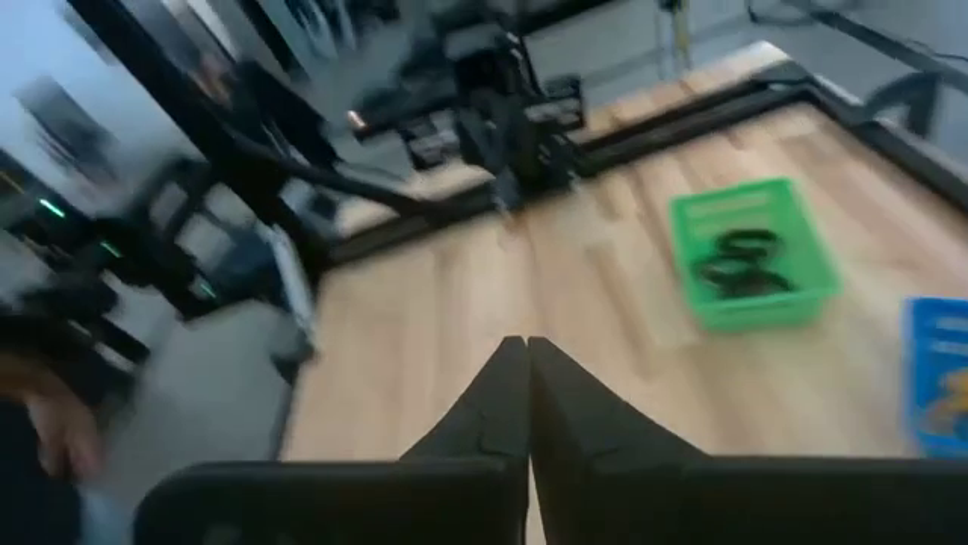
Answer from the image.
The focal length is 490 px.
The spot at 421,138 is 8.1 inches above the table.
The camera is 16.6 inches above the table.
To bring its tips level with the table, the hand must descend 13.1 inches.
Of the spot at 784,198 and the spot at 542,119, the spot at 542,119 is higher.
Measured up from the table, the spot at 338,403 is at 0.0 inches.
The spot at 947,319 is 1.8 inches above the table.
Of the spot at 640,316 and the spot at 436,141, the spot at 436,141 is higher.
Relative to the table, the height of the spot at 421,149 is 7.8 inches.
